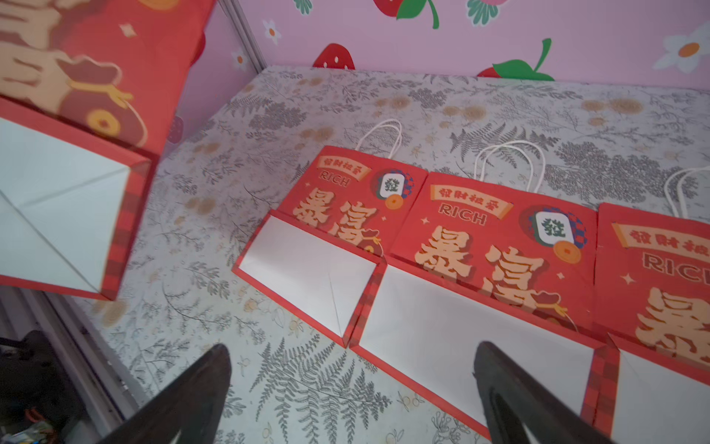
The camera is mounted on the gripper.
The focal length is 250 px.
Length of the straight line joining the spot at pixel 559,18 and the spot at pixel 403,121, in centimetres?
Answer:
Approximately 27.9 centimetres.
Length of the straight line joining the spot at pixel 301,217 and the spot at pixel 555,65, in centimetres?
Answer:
Approximately 51.6 centimetres.
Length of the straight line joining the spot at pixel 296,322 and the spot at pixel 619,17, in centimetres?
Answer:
Approximately 62.1 centimetres.
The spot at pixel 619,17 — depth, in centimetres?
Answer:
Approximately 37.0 centimetres.
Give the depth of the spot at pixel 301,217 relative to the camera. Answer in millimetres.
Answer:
Approximately 405 millimetres.
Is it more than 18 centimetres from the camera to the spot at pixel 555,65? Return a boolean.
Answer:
True
